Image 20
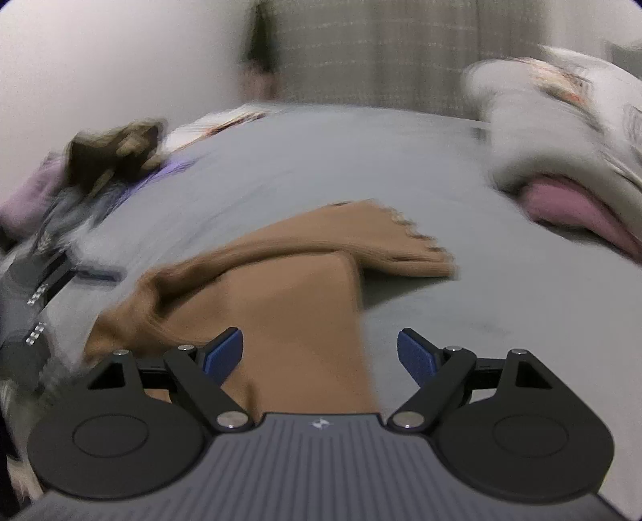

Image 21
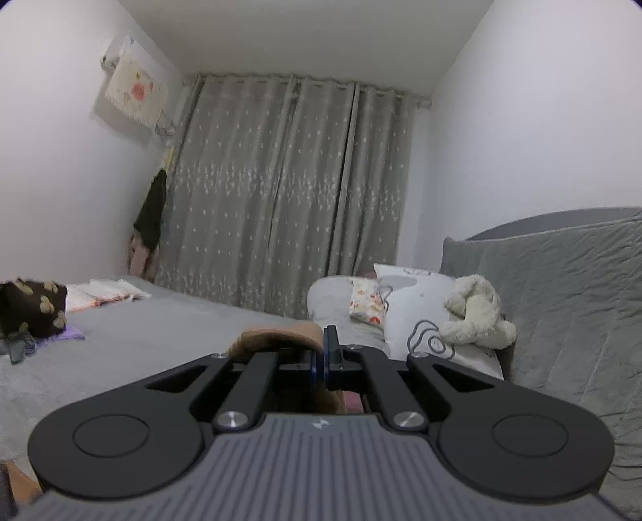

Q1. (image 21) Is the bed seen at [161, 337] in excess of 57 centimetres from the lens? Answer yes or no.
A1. Yes

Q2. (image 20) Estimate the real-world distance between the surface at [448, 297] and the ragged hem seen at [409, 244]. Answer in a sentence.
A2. The vector from the surface at [448, 297] to the ragged hem seen at [409, 244] has a length of 7.2 centimetres.

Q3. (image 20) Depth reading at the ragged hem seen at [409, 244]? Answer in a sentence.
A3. The range from the camera to the ragged hem seen at [409, 244] is 32.1 centimetres.

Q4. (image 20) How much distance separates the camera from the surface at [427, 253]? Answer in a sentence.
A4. The surface at [427, 253] has a depth from the camera of 32.1 centimetres.

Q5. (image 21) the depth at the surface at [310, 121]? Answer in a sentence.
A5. The z-distance from the camera to the surface at [310, 121] is 272.7 centimetres.

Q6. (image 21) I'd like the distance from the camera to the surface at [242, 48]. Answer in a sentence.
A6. From where the picture was taken, the surface at [242, 48] is about 226.6 centimetres away.

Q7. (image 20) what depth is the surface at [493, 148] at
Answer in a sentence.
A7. From the lens, the surface at [493, 148] is about 52.4 centimetres away.

